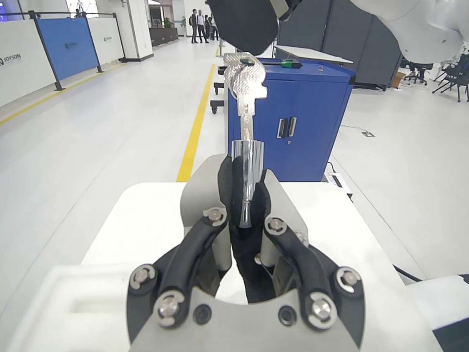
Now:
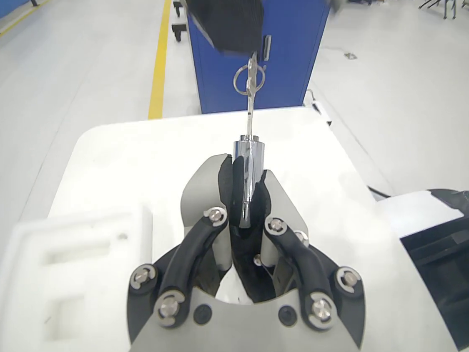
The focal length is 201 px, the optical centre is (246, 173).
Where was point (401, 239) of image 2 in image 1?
[433, 331]
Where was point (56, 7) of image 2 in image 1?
[116, 75]
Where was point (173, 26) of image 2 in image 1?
[211, 101]
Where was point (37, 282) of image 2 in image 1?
[60, 329]
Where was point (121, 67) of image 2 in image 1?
[162, 130]
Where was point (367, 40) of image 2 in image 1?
[383, 120]
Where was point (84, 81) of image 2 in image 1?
[128, 137]
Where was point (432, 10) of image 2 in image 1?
[446, 94]
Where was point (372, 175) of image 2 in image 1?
[398, 253]
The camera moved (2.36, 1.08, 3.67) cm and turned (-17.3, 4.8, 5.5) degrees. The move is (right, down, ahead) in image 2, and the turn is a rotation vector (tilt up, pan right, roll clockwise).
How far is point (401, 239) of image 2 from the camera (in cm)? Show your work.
In image 1: (433, 331)
Lens distortion: too large to triangulate
Depth by eye ≈ 58.7 cm
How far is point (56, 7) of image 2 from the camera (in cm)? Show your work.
In image 1: (116, 75)
Lens distortion: too large to triangulate
Depth by eye ≈ 295.7 cm
